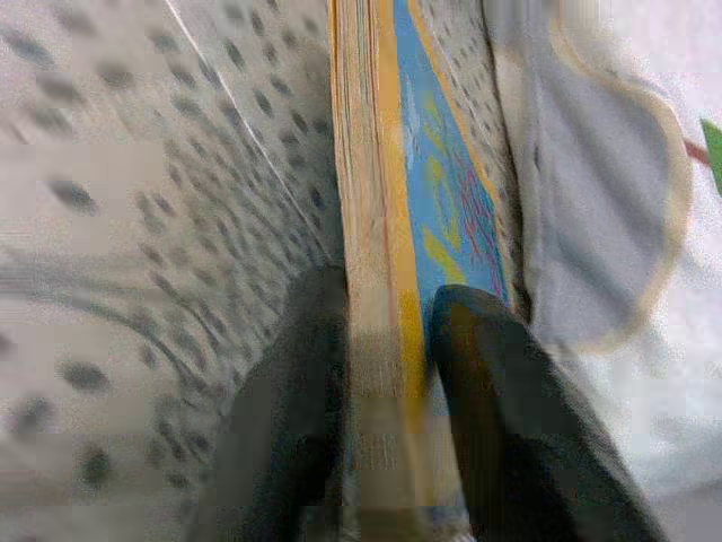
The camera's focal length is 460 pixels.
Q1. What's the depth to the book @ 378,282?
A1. 8.8 cm.

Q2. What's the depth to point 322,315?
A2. 8.0 cm.

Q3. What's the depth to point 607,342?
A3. 24.0 cm.

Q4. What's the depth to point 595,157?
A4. 26.7 cm.

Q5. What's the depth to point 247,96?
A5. 13.5 cm.

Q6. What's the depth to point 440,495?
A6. 8.3 cm.

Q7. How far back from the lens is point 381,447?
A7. 8.0 cm.

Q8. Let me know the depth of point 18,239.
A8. 8.5 cm.

